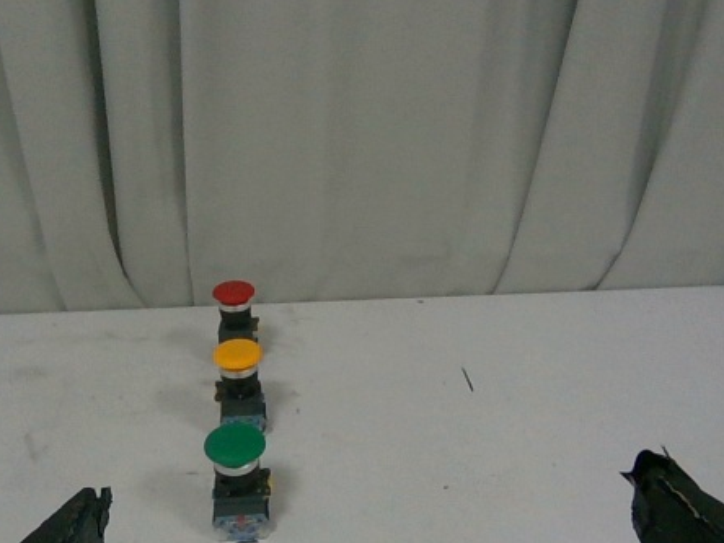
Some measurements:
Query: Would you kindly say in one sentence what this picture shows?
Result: The picture shows three coloured push buttons lined up on a white table in front of a pale curtain, with dark gripper tips at the lower edges.
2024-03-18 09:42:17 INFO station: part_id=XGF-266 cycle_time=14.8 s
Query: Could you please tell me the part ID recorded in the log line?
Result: XGF-266
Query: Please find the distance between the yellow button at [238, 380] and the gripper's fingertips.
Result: About 15.6 inches.
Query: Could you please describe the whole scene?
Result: Three mushroom-style push buttons, coloured red, yellow-orange and green, stand in a line on a white tabletop, with the green one nearest the camera. A pale grey curtain hangs behind the table, and a small dark sliver lies on the surface to the right. Dark gripper tips show at the lower left and lower right edges.
